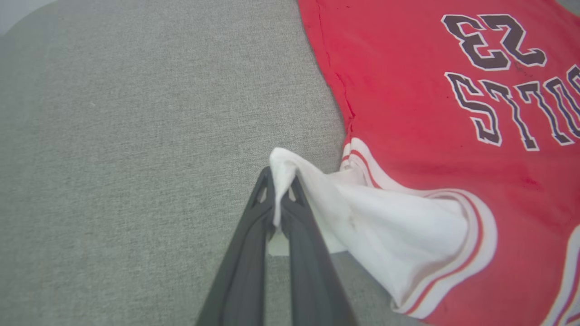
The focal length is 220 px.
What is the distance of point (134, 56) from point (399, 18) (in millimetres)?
268

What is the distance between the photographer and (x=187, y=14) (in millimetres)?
238

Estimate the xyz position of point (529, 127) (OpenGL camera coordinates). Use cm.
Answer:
(19.0, 2.3, -16.6)

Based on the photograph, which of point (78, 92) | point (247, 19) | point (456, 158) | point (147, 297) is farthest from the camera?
point (247, 19)

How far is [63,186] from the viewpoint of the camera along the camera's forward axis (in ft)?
0.486

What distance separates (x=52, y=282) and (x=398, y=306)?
20.4cm

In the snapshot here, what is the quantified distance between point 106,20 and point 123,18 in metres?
0.021

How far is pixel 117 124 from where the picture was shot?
169mm

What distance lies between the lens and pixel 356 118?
0.166 m

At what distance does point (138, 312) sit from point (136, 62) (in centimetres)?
20.3

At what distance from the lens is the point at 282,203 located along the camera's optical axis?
0.079m

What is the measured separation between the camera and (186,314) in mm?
121

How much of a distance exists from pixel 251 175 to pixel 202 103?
76 millimetres

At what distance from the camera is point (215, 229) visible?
0.451 ft

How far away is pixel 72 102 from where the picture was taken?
0.597ft

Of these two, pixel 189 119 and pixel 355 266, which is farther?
pixel 189 119

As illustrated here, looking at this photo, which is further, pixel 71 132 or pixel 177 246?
pixel 71 132

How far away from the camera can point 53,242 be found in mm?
133

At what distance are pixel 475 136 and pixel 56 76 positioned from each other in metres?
0.371

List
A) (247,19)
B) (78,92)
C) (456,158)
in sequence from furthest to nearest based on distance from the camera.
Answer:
1. (247,19)
2. (78,92)
3. (456,158)

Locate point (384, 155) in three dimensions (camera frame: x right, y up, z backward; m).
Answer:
(0.066, 0.000, -0.154)

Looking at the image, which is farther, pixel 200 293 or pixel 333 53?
pixel 333 53

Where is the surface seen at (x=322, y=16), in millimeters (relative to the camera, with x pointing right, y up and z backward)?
(33, 143, -225)
